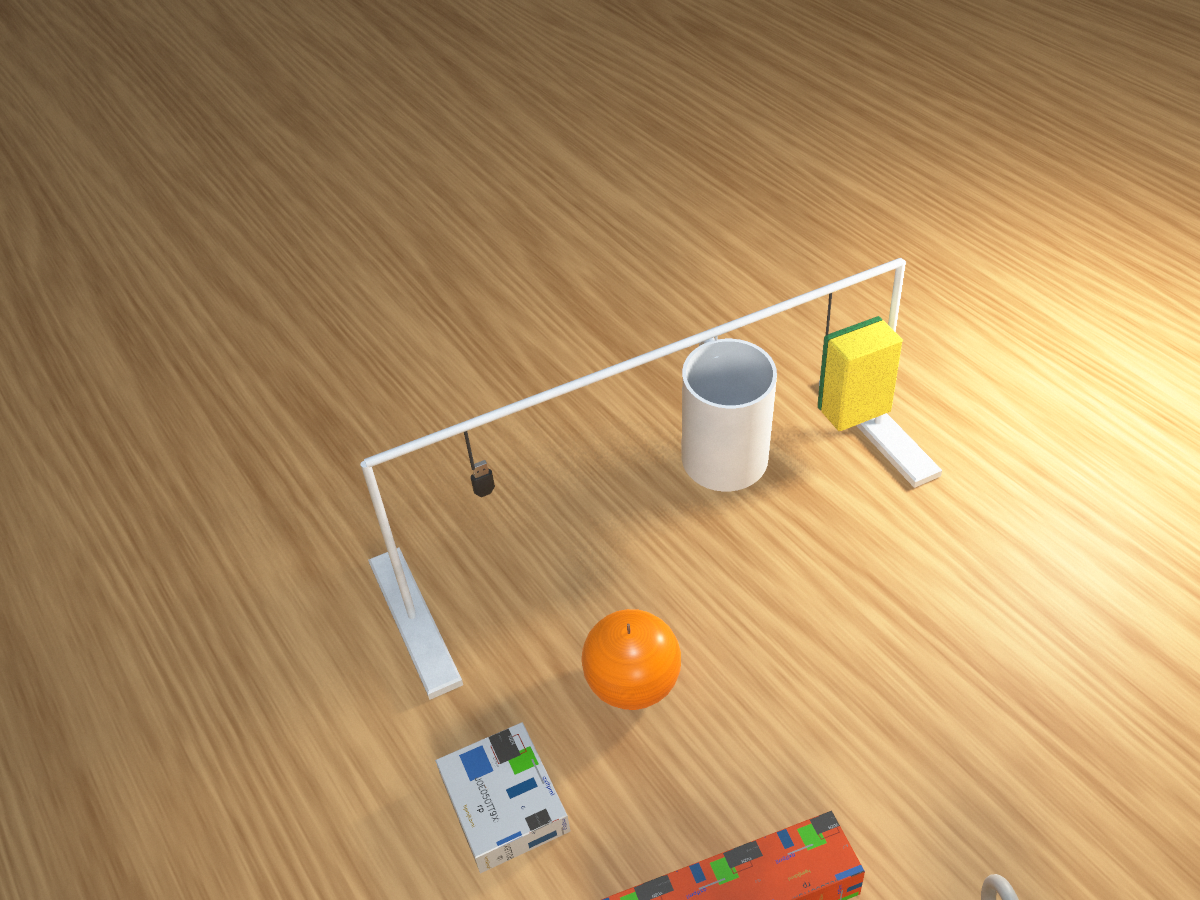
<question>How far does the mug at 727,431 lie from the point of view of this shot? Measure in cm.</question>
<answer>94.2 cm</answer>
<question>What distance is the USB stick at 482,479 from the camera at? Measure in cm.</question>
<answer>94.6 cm</answer>
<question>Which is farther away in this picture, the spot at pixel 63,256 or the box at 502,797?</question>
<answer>The spot at pixel 63,256</answer>
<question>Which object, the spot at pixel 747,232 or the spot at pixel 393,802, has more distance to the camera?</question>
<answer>The spot at pixel 747,232</answer>
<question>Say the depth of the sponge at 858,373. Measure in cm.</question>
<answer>101.8 cm</answer>
